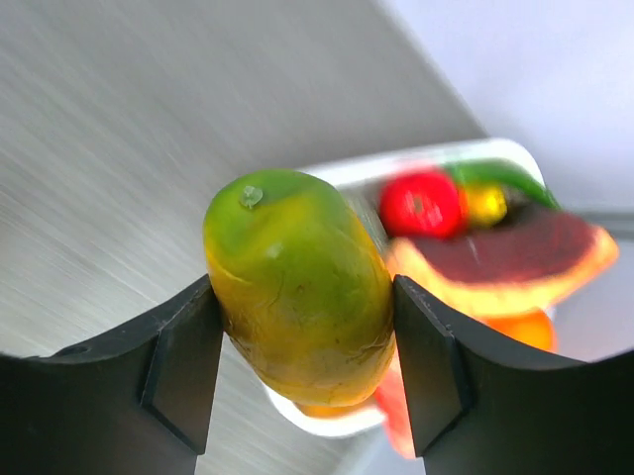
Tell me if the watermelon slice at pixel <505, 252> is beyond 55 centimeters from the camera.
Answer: no
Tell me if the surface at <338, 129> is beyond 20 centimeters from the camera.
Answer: yes
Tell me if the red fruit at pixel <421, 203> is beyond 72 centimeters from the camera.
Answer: no
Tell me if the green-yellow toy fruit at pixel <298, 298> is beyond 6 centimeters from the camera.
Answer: yes
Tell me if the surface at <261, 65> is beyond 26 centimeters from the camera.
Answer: yes
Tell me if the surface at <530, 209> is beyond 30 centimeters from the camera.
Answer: yes
